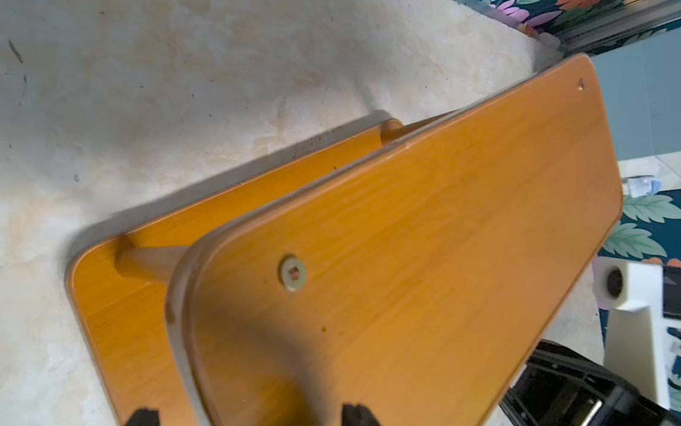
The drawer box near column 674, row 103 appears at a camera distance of 51.5 centimetres.
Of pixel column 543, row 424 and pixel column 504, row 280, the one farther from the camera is pixel column 543, row 424.
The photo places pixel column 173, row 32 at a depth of 23.1 centimetres.
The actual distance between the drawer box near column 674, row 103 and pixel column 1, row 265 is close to 63.2 centimetres.
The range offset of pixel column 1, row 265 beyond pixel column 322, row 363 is 5.5 centimetres.
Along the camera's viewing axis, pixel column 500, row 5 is 60.4 centimetres out.
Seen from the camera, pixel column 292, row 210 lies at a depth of 10.0 centimetres.
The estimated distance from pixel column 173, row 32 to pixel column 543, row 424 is 32.2 centimetres.
